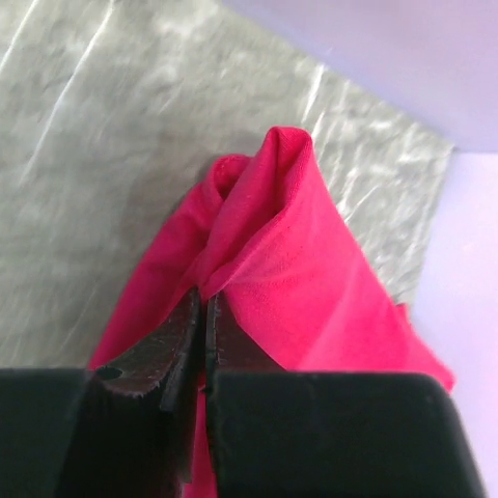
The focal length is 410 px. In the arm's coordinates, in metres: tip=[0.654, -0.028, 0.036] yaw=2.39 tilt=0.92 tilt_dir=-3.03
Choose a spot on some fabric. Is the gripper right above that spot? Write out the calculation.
Fabric: pixel (258, 233)
Going straight down, the gripper lands at: (181, 287)
Offset right in the image ≈ 0.019 m
Offset up in the image ≈ 0.022 m
Image right, in the arm's axes = (cos(yaw), sin(yaw)) = (cos(2.39), sin(2.39)) = (-0.731, 0.683)
Image up, in the arm's axes = (-sin(yaw), cos(yaw)) = (-0.683, -0.731)
Move = offset right * image right + offset up * image up = 0.019 * (-0.731, 0.683) + 0.022 * (-0.683, -0.731) = (-0.029, -0.003) m
Goal = tip + move = (0.654, -0.028) + (-0.029, -0.003) = (0.625, -0.031) m
Length of the move = sqrt((-0.029)^2 + (-0.003)^2) = 0.029 m
Lined up (within 0.02 m)? 0.029 >= 0.02, so no
